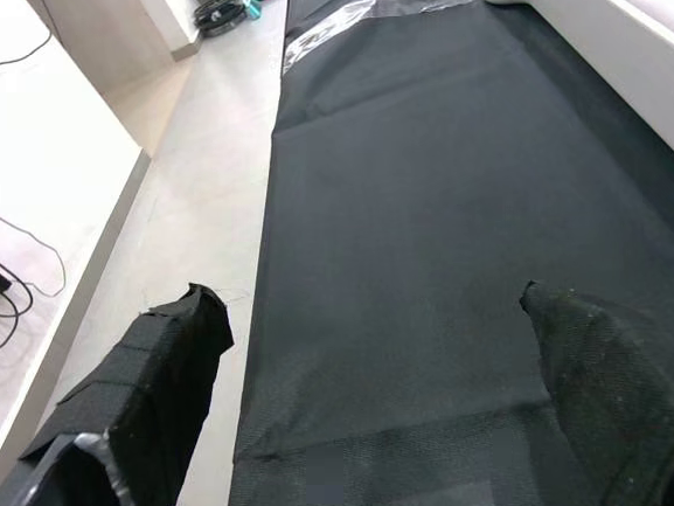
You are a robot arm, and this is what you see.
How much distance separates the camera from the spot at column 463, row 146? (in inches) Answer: Approximately 8.3 inches.
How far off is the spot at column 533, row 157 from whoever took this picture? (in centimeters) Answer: Approximately 18.7 centimeters.
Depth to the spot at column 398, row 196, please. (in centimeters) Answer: Approximately 20.6 centimeters.
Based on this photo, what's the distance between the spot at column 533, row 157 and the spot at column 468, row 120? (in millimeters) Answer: Approximately 44 millimeters.
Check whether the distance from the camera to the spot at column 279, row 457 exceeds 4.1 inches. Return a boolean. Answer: True
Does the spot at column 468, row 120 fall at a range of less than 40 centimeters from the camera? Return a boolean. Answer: True
